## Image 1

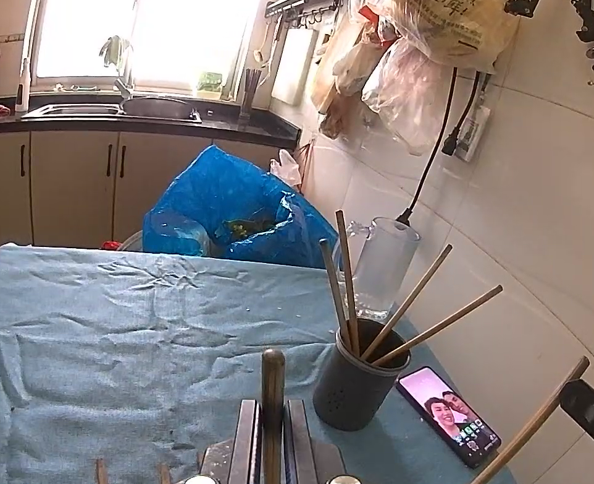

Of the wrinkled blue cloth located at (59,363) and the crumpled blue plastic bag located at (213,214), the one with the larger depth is the crumpled blue plastic bag.
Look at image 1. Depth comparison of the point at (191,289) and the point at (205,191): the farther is the point at (205,191).
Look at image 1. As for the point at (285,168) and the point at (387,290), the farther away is the point at (285,168).
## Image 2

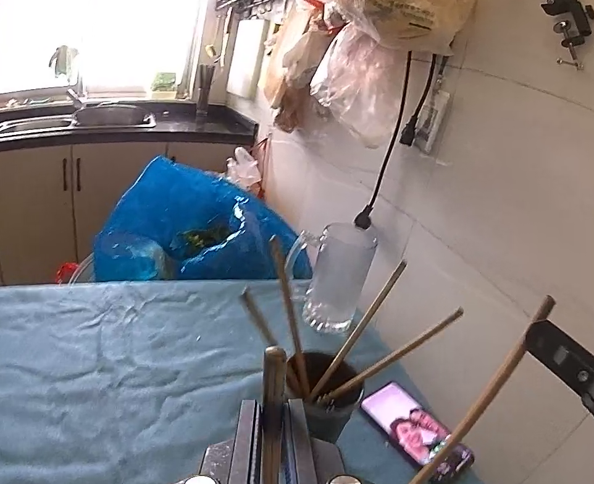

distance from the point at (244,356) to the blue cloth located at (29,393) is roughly 11.1 in
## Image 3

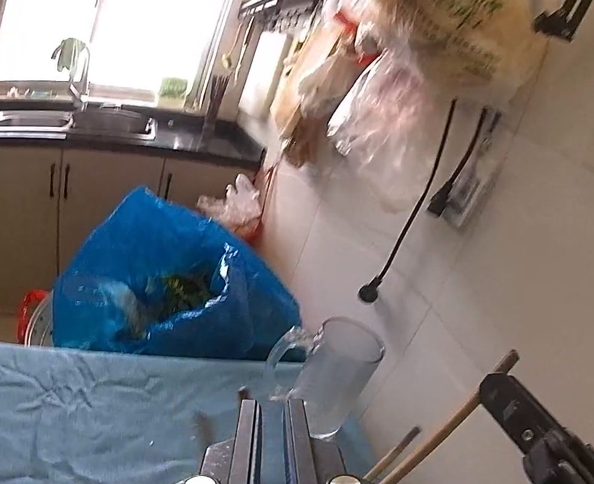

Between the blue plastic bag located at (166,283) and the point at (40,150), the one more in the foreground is the blue plastic bag located at (166,283).
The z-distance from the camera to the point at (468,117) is 20.7 in.
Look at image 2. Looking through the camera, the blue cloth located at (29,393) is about 13.1 in away.
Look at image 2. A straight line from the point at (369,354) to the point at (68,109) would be 70.8 in long.
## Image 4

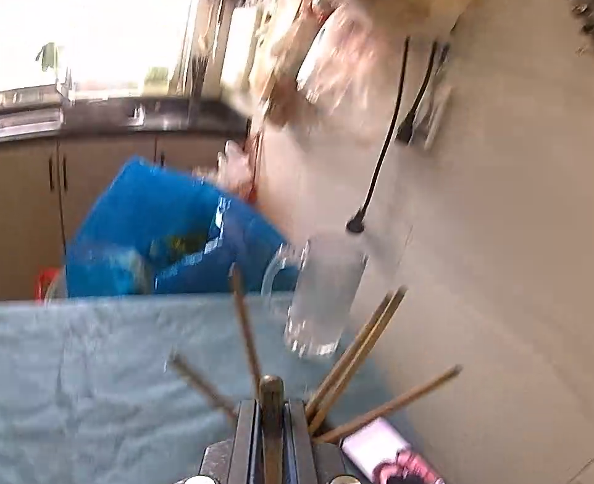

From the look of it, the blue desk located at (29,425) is 11.8 in from the camera.
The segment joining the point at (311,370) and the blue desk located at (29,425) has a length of 14.4 in.
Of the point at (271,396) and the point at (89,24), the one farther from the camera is the point at (89,24).
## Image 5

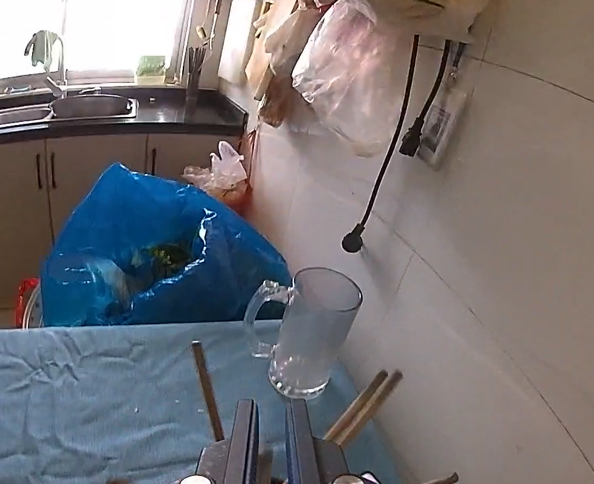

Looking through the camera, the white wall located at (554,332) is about 13.2 in away.
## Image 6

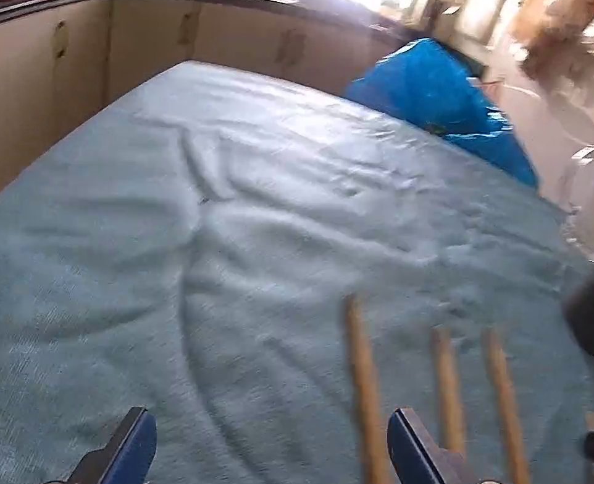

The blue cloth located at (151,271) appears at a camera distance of 7.3 in.
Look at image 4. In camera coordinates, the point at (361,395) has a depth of 18.3 in.
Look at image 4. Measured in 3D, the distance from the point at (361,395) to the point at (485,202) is 12.4 in.
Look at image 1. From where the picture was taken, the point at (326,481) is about 2.9 in away.
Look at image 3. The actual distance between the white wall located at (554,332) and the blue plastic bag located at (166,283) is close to 27.0 in.
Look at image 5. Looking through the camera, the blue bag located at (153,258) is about 29.3 in away.
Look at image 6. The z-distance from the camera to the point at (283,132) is 14.4 in.
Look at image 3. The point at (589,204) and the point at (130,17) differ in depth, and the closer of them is the point at (589,204).
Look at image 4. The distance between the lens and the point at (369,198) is 27.8 in.
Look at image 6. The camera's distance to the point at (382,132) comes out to 18.1 in.
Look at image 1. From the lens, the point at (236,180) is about 34.5 in away.
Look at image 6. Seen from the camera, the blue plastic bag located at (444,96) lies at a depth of 29.2 in.
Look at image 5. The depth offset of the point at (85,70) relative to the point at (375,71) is 37.9 in.
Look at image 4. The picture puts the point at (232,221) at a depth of 28.1 in.
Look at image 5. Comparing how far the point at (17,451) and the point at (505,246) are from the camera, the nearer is the point at (17,451).
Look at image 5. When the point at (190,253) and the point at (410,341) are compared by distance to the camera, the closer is the point at (410,341).
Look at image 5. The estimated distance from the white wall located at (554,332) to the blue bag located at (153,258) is 27.9 in.
